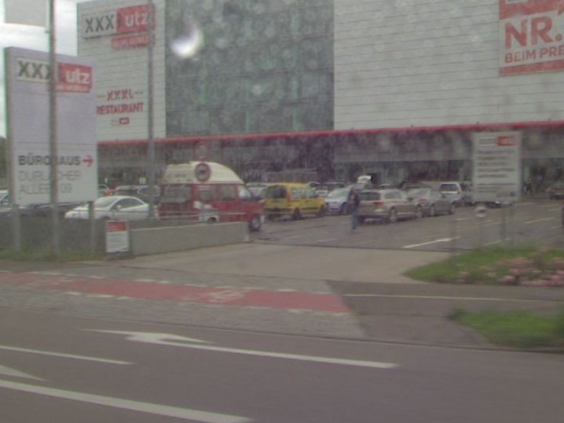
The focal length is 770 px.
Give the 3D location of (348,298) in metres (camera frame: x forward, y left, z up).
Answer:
(13.30, -1.17, -1.44)

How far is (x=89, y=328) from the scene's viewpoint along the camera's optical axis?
11056mm

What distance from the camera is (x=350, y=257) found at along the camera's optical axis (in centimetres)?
2028

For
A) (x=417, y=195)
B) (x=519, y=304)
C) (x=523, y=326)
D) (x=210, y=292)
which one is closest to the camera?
(x=523, y=326)

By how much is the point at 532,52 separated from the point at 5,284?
64.7 meters

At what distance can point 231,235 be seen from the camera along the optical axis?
81.7 ft

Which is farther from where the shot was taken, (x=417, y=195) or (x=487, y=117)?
(x=487, y=117)

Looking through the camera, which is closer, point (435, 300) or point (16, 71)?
point (435, 300)

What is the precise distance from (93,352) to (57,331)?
6.30 feet

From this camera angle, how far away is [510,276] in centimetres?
1419

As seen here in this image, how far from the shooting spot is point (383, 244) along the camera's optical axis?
78.4 ft

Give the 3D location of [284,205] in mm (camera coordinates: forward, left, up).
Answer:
(37761, -164, 276)

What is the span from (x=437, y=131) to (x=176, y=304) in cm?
6093

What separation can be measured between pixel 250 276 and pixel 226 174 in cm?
1348

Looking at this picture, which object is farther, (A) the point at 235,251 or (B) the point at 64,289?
(A) the point at 235,251

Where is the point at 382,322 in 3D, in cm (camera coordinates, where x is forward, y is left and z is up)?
(1087, -143, -151)

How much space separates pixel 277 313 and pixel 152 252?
34.6 feet

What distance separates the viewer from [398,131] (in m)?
73.4

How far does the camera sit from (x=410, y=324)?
1062 centimetres

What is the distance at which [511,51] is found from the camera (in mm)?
72721

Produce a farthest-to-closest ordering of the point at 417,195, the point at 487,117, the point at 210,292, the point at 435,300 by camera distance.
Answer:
the point at 487,117
the point at 417,195
the point at 210,292
the point at 435,300

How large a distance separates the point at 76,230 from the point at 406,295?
19660 mm

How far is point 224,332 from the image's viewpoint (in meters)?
10.6
